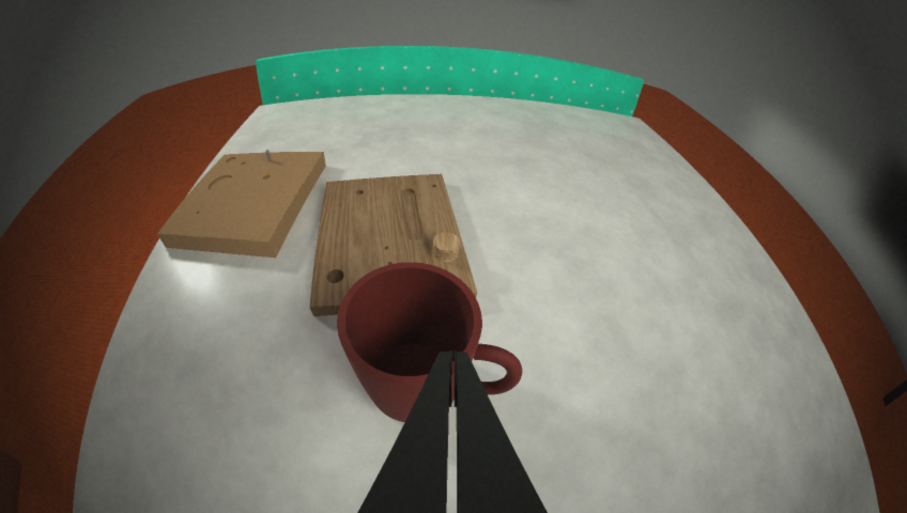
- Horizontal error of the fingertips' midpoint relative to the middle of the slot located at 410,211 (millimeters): 231
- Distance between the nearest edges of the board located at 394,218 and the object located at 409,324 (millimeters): 32
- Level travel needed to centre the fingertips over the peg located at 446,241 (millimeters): 168
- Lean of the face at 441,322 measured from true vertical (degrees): 3
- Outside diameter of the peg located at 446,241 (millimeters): 26
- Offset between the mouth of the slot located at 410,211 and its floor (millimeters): 5
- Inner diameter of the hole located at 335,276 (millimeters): 17
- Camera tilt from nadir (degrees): 44
